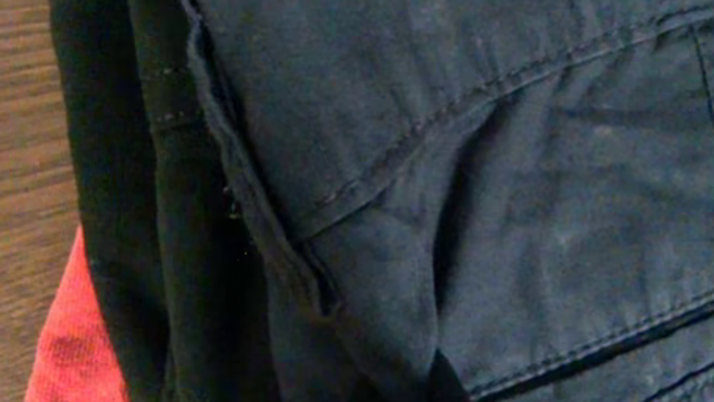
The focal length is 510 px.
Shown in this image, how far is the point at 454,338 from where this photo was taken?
0.326ft

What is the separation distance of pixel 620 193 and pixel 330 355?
0.234 ft

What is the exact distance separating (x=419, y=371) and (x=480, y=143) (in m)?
0.045

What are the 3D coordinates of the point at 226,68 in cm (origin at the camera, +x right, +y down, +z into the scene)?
(-2.2, -2.2, 8.8)

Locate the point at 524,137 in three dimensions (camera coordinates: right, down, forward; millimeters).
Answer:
(35, -13, 101)

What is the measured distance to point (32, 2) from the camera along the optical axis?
11.6cm

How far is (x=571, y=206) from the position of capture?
10.6 centimetres

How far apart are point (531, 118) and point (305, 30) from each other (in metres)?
0.048

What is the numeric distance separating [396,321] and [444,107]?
0.040 metres

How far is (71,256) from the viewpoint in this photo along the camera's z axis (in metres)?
0.115

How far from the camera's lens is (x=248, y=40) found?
0.287 feet

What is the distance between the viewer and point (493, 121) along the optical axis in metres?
0.099

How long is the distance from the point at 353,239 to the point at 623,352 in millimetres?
67

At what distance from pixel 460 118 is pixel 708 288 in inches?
2.85

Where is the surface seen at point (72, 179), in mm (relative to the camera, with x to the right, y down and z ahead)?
(-61, -5, 116)

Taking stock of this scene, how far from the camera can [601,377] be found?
10.6 centimetres

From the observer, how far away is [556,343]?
10.4 centimetres

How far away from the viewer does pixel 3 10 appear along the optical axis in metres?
0.115

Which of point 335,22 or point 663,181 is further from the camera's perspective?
point 663,181
